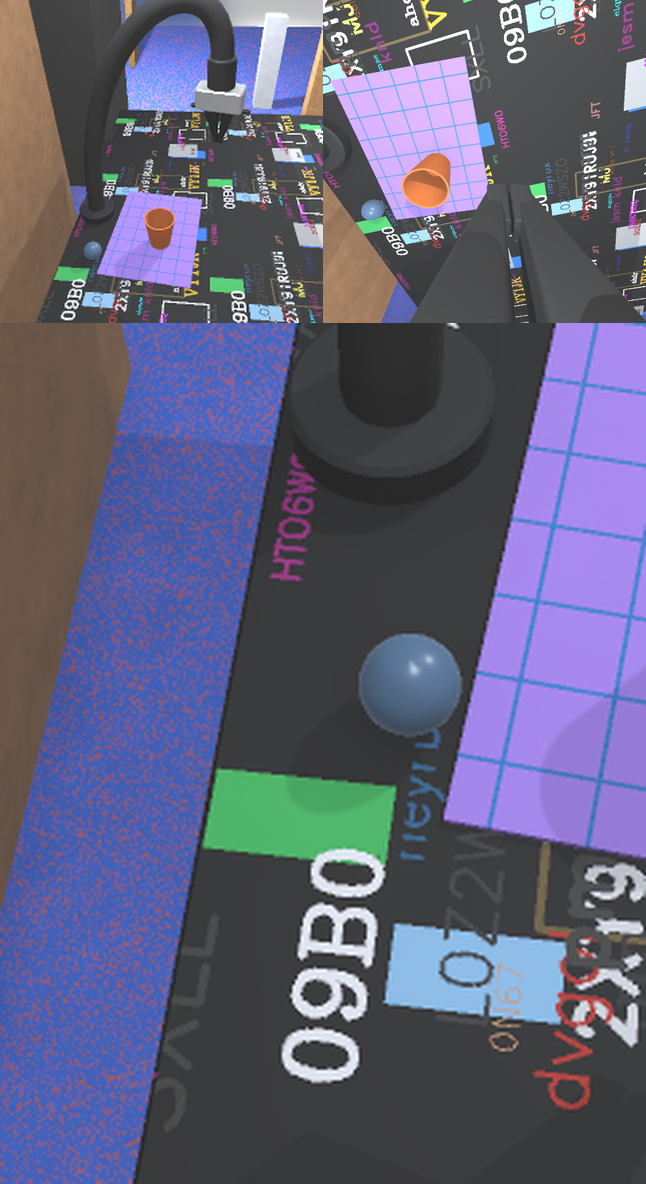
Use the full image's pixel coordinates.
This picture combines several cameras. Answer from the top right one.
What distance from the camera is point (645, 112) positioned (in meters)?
0.316

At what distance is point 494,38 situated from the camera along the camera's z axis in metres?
0.271

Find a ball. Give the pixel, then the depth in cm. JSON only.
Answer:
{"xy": [373, 210], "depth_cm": 36.2}

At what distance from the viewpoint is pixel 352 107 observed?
0.309m

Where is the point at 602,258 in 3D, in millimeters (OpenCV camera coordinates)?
(292, 240, 473)

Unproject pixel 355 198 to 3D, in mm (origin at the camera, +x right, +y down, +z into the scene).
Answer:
(-262, 74, 391)

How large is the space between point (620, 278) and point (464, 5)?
0.695 metres

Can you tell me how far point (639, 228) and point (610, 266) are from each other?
0.437 ft

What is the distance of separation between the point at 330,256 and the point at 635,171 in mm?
896

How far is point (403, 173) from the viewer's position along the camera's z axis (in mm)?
363

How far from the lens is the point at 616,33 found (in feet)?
0.879

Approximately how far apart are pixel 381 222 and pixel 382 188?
94mm

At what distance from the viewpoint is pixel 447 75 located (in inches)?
11.36

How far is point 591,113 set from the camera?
316 millimetres

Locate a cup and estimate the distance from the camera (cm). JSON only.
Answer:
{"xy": [428, 182], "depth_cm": 34.1}

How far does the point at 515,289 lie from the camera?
0.527 meters

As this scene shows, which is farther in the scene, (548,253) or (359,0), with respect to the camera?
(359,0)

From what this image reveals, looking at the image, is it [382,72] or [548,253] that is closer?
[548,253]
